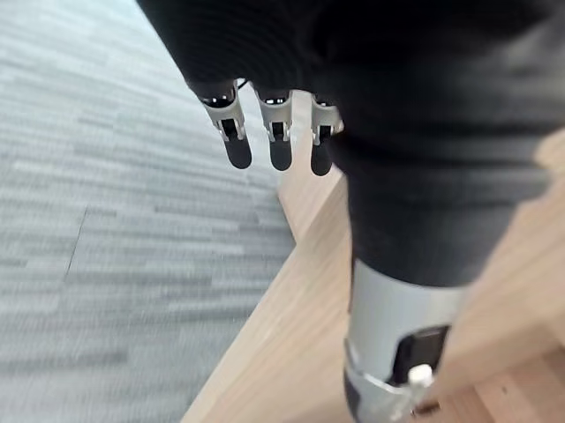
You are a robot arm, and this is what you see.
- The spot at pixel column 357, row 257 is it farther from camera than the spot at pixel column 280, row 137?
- No
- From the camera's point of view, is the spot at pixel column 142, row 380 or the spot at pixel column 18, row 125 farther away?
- The spot at pixel column 18, row 125
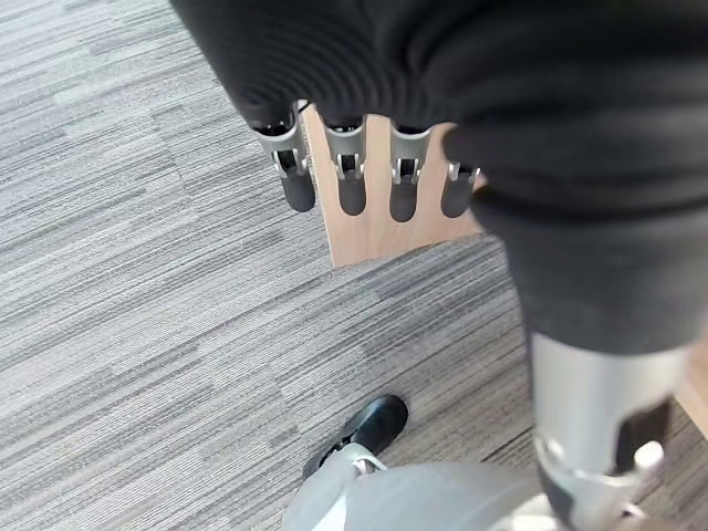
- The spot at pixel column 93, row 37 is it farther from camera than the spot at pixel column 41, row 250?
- Yes
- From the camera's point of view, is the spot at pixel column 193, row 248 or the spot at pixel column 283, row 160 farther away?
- The spot at pixel column 193, row 248
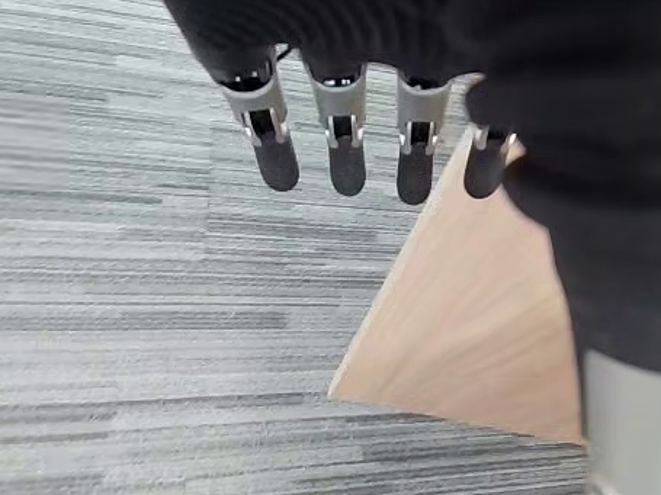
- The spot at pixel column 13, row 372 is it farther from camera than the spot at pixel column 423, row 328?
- Yes
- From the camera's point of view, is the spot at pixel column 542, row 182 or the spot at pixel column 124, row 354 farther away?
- The spot at pixel column 124, row 354
